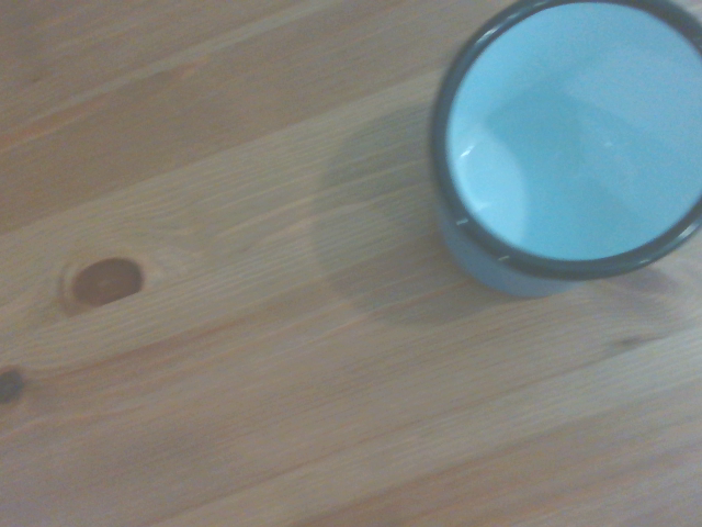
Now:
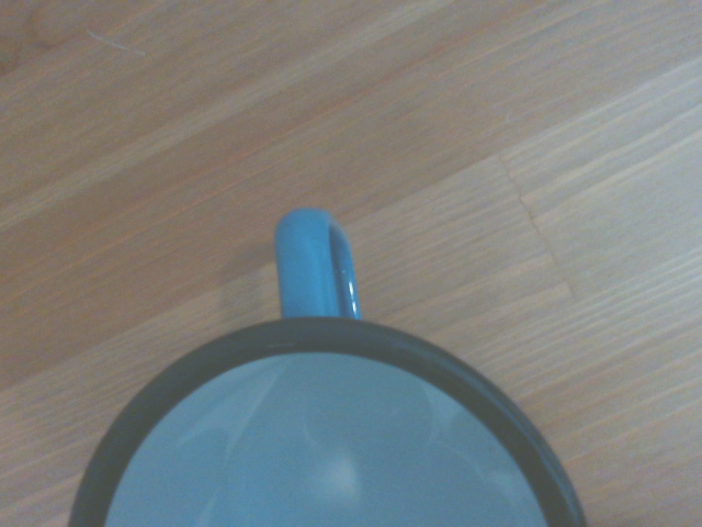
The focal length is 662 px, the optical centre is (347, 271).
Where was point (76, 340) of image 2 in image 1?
[299, 114]
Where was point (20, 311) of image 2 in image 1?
[259, 93]
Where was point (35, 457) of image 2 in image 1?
[265, 191]
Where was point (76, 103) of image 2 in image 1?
out of view
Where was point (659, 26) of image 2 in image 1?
out of view
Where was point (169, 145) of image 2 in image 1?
out of view
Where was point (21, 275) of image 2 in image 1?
[261, 69]
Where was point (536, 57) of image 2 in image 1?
out of view
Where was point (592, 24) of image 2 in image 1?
out of view
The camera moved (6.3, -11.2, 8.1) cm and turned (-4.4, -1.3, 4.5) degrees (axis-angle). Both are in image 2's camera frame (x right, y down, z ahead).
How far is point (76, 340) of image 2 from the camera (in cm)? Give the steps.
Match in image 1: (299, 114)
Lens distortion: small
With the camera's turn undone = (299, 114) rotated by (4.4, 1.3, -4.5) degrees = (299, 63)
Disparity in y = 63 - 340 = -277 px
Pixels from centre = 63 - 271 = -208 px
Depth = (focal length * move down - pixels from centre * move ahead) / disparity = (662 * (-11.2) - (-208) * 8.1) / (-277) = (-7414.4 - (-1684.8)) / (-277) = -5729.6 / (-277) = 20.7 cm
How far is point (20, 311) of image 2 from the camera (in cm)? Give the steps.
Match in image 1: (259, 93)
Lens distortion: small
With the camera's turn undone = (259, 93) rotated by (4.4, 1.3, -4.5) degrees = (256, 45)
Disparity in y = 45 - 311 = -266 px
Pixels from centre = 45 - 271 = -226 px
Depth = (focal length * move down - pixels from centre * move ahead) / disparity = (662 * (-11.2) - (-226) * 8.1) / (-266) = (-7414.4 - (-1830.6)) / (-266) = -5583.8 / (-266) = 21.0 cm
